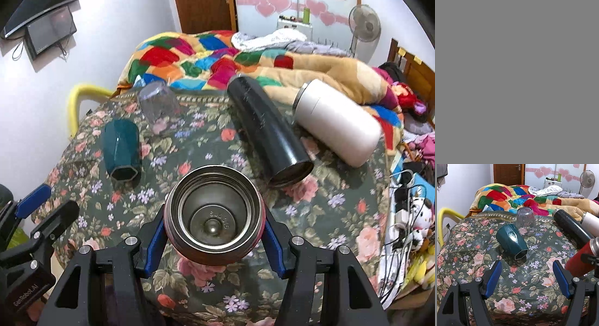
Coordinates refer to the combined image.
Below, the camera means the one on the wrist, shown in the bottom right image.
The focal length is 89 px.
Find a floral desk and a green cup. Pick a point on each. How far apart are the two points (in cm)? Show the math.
Floral desk: at (513, 290), depth ≈ 17.8 cm
Green cup: at (511, 241), depth ≈ 21.5 cm
Gap in the image plane ≈ 11.3 cm
Depth gap = 21.5 - 17.8 = 3.7 cm
Straight-line distance = √(gap in the image plane² + depth gap²) = √(11.3² + 3.7²) = 11.9 cm
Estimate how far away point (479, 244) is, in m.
0.304
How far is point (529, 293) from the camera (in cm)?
17.5
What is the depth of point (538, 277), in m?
0.205
